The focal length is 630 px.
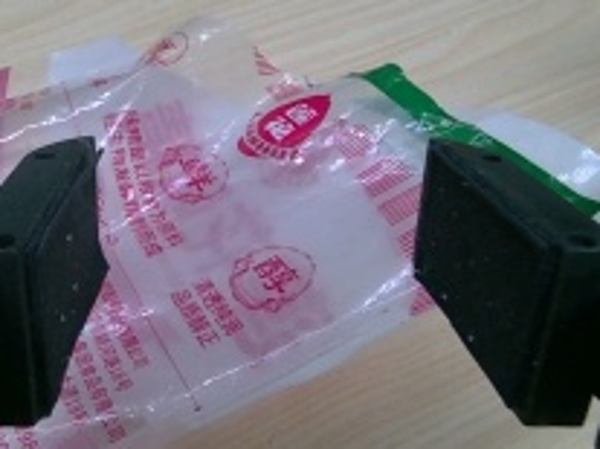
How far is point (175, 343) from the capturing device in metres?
0.14

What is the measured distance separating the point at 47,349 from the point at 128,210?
89 mm

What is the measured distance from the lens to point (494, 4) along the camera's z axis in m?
0.29

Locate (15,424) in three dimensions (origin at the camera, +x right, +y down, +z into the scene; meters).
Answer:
(-0.036, 0.025, 0.076)

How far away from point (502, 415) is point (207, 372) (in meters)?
0.09

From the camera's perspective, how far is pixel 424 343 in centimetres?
18.7

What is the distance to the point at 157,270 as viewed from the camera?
0.15 metres

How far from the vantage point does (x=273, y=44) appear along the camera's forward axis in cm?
25.5

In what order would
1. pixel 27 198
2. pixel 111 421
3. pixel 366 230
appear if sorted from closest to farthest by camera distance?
1. pixel 27 198
2. pixel 111 421
3. pixel 366 230

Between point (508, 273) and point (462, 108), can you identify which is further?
point (462, 108)

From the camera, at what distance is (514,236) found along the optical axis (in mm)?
84

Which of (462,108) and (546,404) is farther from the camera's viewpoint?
(462,108)

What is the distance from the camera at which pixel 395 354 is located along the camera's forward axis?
184 millimetres

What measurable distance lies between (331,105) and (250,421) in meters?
0.09

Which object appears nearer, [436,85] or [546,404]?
[546,404]

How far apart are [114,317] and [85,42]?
0.15m

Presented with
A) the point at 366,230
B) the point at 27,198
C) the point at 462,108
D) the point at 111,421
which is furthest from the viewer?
the point at 462,108

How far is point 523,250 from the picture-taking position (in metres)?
0.08

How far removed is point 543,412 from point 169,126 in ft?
0.40

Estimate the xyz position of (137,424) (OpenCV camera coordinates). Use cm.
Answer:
(-3.2, 3.9, 12.2)

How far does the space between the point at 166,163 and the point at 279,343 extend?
0.06 meters

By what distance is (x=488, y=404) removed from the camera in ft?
0.59

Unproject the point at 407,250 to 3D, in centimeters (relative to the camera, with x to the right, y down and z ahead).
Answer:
(2.3, 0.6, 14.5)
